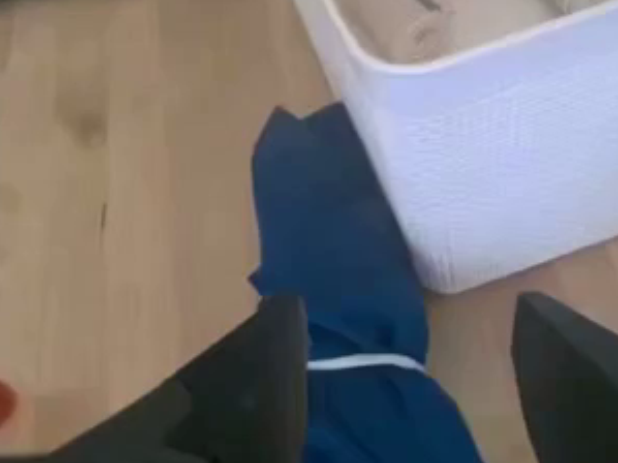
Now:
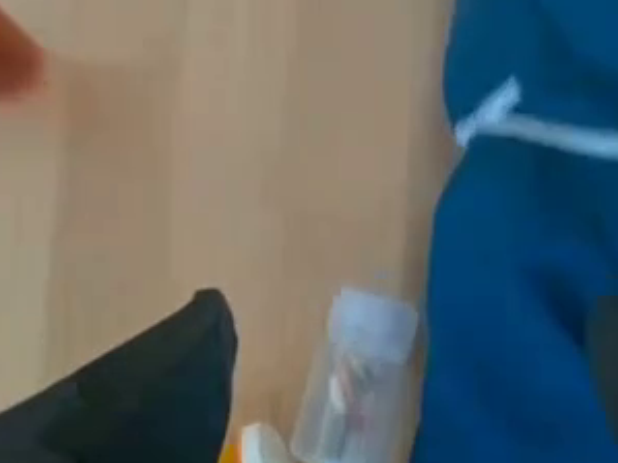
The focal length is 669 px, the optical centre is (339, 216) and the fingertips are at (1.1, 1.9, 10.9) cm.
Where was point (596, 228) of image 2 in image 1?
[339, 415]
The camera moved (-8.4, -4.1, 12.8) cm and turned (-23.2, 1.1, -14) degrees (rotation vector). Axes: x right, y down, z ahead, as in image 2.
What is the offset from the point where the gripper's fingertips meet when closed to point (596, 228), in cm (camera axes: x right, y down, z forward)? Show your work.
Same point in image 1: (339, 415)
Lens distortion: small
Without the rotation = (339, 415) rotated by (23.2, -1.1, 14) degrees = (312, 134)
Shift in x = 312 - 596 = -284 px
Pixels from centre = 312 - 339 = -27 px
Depth = (focal length * move right - pixels from centre * move ahead) / shift = (669 * (-8.4) - (-27) * 12.8) / (-284) = (-5619.6 - (-345.6)) / (-284) = -5274 / (-284) = 18.6 cm
Right of the camera = (x - centre x) * depth / focal length = (596 - 339) * 18.6 / 669 = 7.1 cm
Down from the camera = (y - centre y) * depth / focal length = (228 - 216) * 18.6 / 669 = 0.3 cm
From the fingertips = (right, down, depth) - fingertips = (7.1, 0.3, 18.6) - (1.1, 1.9, 10.9) = (6.0, -1.6, 7.7) cm
Would the fingertips close on that exact spot? no
